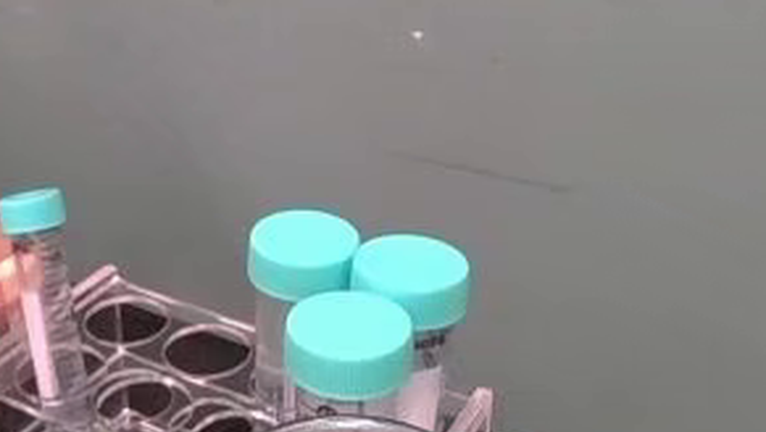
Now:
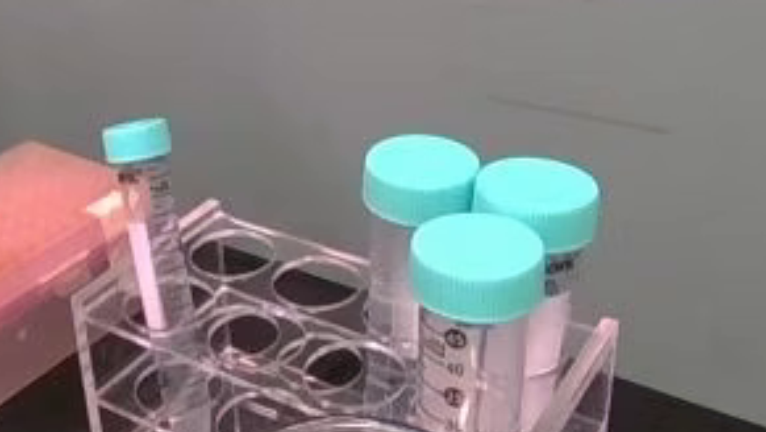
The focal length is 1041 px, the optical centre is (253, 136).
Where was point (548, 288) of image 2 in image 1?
[425, 360]
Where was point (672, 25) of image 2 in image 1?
[570, 89]
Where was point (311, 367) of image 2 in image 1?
out of view
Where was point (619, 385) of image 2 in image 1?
out of view
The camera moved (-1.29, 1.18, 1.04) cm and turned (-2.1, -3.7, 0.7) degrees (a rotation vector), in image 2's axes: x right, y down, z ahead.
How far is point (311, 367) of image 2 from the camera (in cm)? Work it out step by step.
Match in image 1: out of view, so can't triangulate
Estimated depth ≈ 40.5 cm
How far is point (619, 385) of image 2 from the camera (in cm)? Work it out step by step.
Match in image 1: out of view, so can't triangulate
Estimated depth ≈ 39.5 cm
